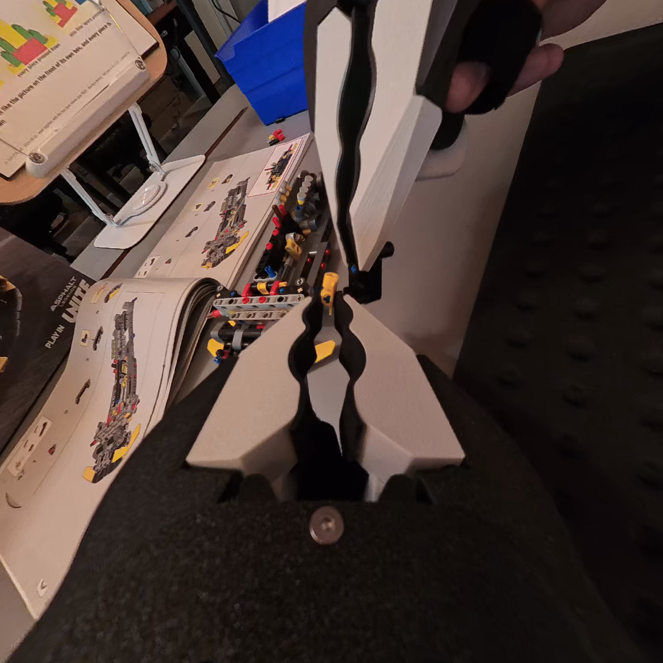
Q: What depth would a depth sensor at the camera report for the point at (66, 127), in mm? Tell me briefly.
A: Roughly 333 millimeters.
Q: What depth would a depth sensor at the camera report for the point at (114, 99), in mm? Tell me briefly.
A: Roughly 363 millimeters.
Q: What depth would a depth sensor at the camera report for the point at (321, 84), in mm? Tell me briefly.
A: Roughly 124 millimeters.
